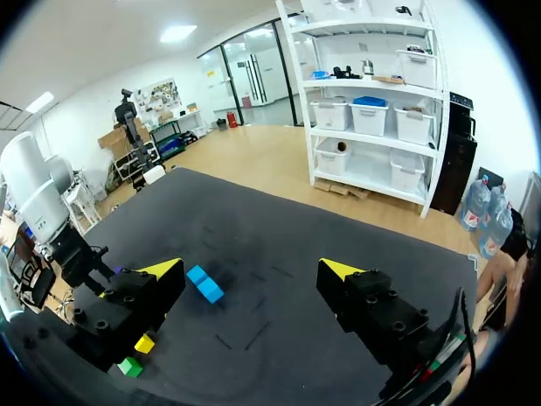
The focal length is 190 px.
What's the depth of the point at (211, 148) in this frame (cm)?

314.4 cm

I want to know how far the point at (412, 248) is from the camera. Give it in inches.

11.0 in

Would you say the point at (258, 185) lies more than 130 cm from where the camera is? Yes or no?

yes

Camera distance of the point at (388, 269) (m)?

0.266 m

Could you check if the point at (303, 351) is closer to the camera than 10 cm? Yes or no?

no

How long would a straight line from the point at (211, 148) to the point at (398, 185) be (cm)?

297.5 cm

